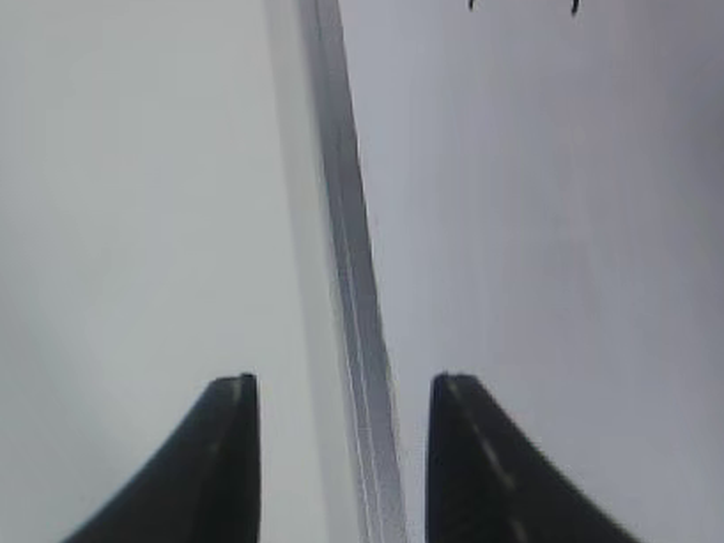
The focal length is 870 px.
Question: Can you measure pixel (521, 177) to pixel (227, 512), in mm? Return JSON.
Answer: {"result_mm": 328}

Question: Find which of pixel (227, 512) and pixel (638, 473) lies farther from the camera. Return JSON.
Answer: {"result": "pixel (638, 473)"}

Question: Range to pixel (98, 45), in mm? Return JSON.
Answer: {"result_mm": 398}

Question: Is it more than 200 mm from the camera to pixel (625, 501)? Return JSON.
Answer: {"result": true}

